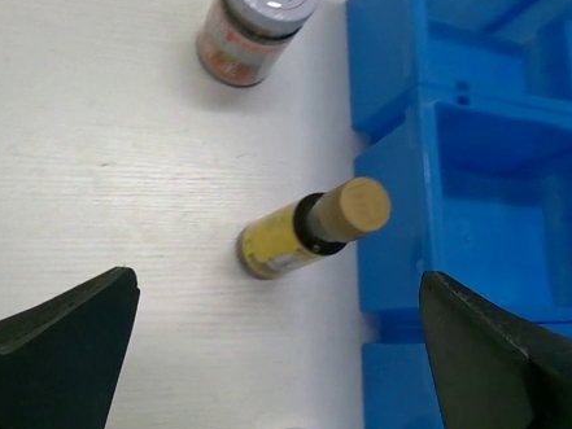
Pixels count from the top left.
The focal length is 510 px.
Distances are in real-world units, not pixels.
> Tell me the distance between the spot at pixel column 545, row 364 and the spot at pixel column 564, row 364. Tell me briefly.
Around 0.3 cm.
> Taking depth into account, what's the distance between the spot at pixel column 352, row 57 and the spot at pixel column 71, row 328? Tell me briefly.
Roughly 38.1 cm.
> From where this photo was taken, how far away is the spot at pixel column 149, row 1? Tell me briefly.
Somewhere near 39.1 cm.
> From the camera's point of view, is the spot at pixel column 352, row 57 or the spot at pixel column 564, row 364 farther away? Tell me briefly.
the spot at pixel column 352, row 57
